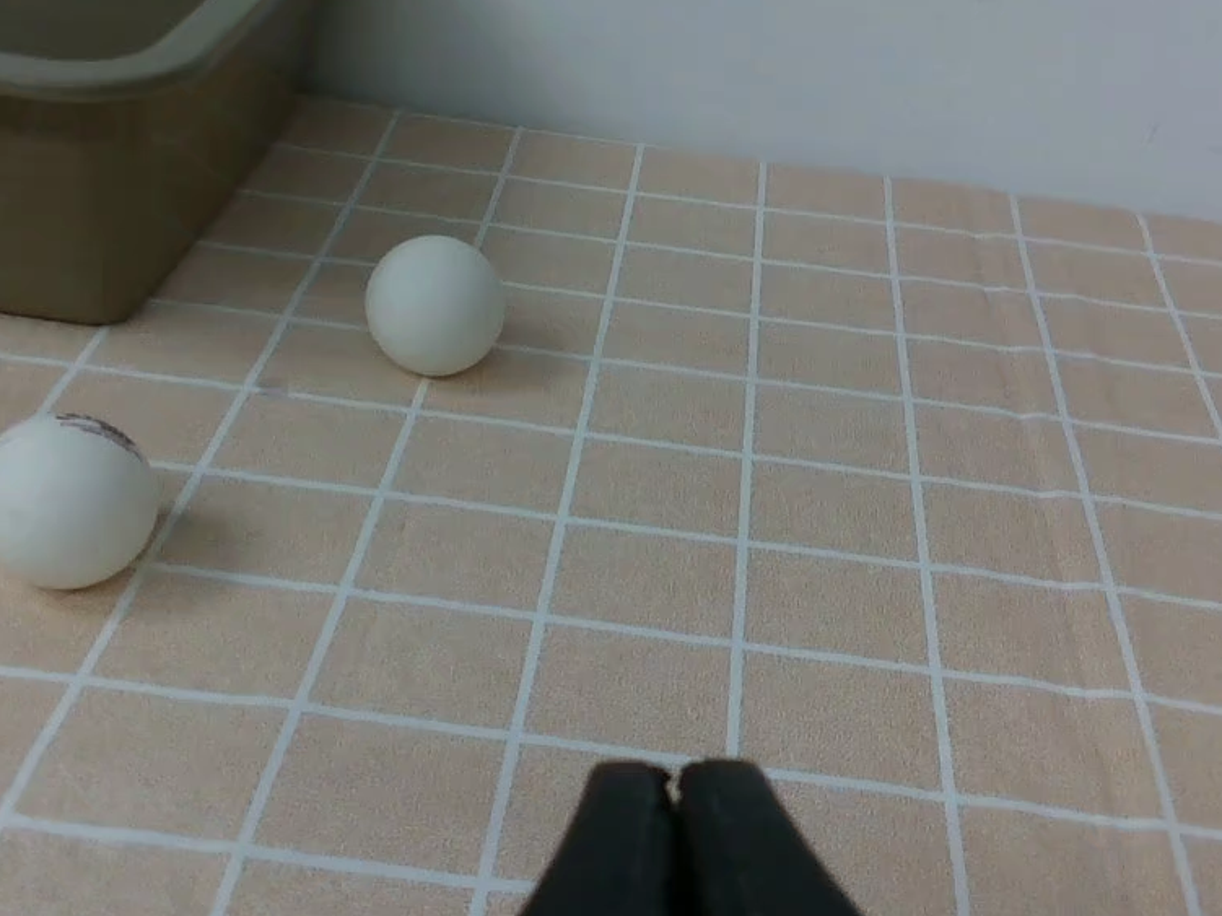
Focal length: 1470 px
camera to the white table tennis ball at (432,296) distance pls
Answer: 41.4 centimeters
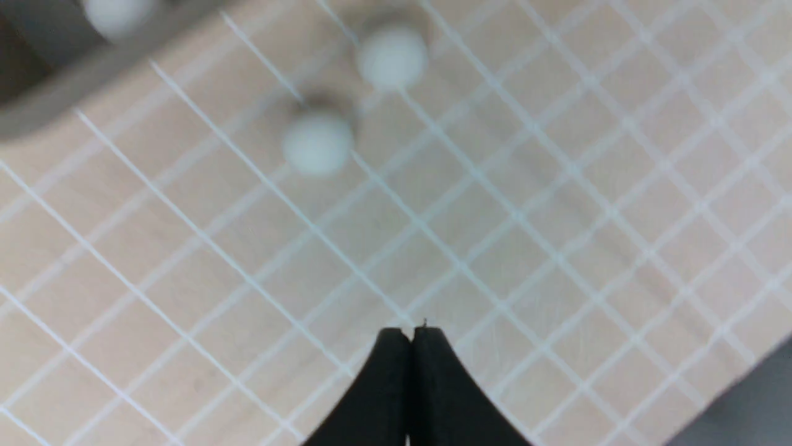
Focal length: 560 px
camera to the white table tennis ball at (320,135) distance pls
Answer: 33.1 centimeters
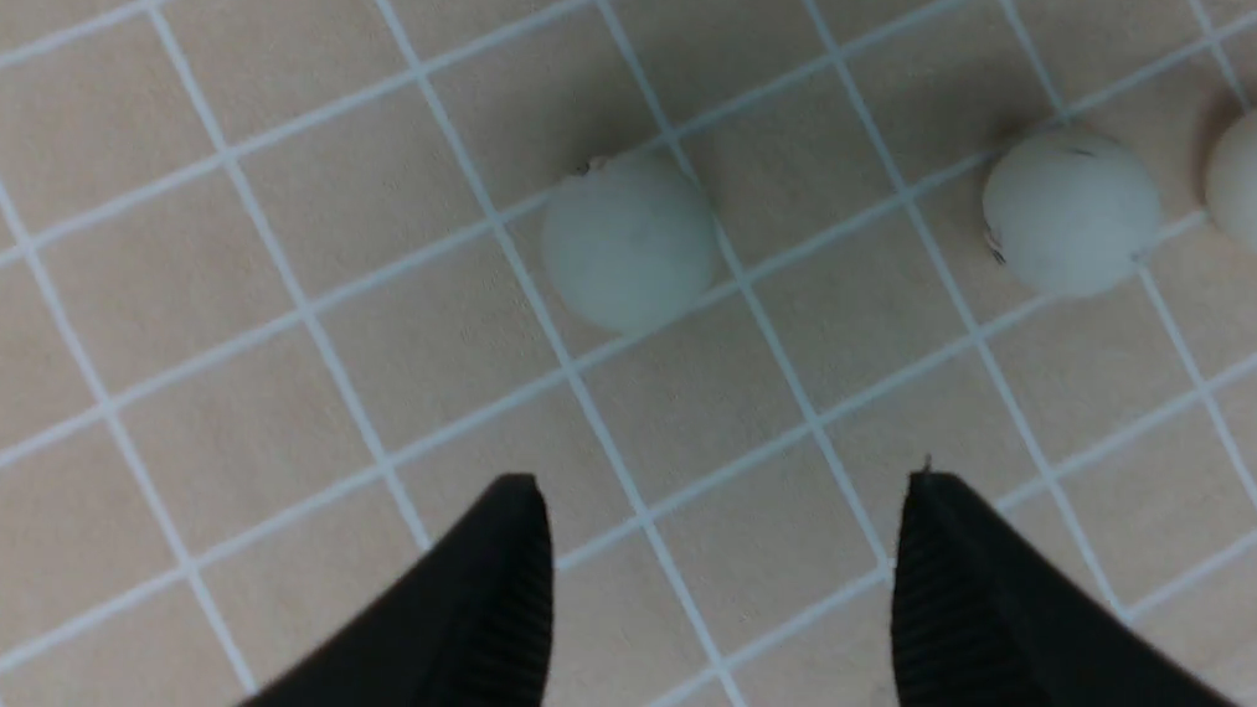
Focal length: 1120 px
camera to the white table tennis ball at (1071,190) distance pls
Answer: 25.4 centimeters
